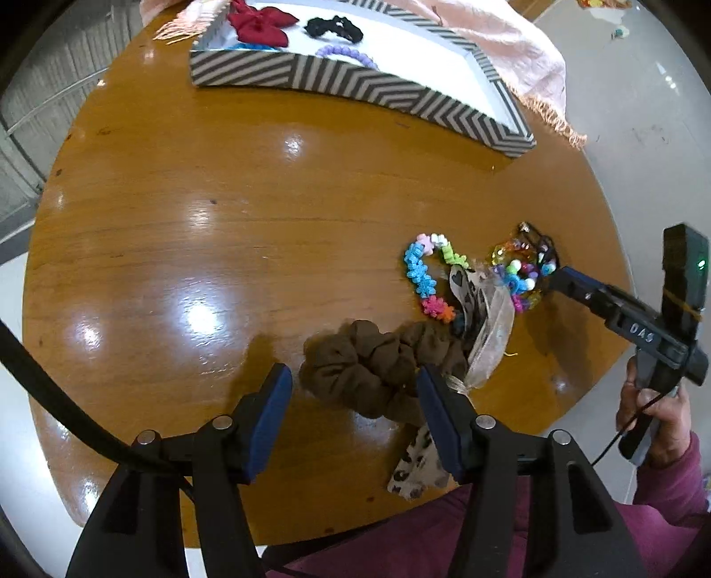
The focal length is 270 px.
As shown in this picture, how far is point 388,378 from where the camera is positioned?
12.1cm

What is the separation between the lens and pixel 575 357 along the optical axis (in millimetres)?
220

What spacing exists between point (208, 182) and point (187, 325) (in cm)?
8.4

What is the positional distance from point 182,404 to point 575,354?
343 millimetres

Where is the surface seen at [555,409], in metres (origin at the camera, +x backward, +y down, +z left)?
(-0.196, 0.108, -0.193)

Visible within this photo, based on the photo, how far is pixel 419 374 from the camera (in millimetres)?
107

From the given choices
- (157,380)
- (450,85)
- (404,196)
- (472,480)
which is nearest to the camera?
(472,480)

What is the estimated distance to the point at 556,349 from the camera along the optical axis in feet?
0.679

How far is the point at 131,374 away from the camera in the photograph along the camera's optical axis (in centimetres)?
10.2

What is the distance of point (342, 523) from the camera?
0.121 metres

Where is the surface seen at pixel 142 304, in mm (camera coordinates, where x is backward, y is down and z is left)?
(-111, 3, 111)

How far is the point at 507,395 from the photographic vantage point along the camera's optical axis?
17.6 centimetres

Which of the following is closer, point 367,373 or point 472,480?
point 472,480

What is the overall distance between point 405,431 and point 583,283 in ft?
0.582

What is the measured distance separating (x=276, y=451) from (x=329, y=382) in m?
0.051

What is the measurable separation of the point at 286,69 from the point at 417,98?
10.6cm

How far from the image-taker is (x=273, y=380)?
9.6 centimetres

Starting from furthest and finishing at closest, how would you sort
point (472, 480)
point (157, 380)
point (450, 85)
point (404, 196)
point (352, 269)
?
point (450, 85)
point (404, 196)
point (352, 269)
point (157, 380)
point (472, 480)

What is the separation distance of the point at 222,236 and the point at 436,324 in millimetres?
133

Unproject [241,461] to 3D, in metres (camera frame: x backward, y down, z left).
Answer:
(-0.063, 0.046, 0.033)

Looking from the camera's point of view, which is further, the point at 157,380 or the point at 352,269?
the point at 352,269

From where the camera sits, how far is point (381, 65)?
20.0 cm
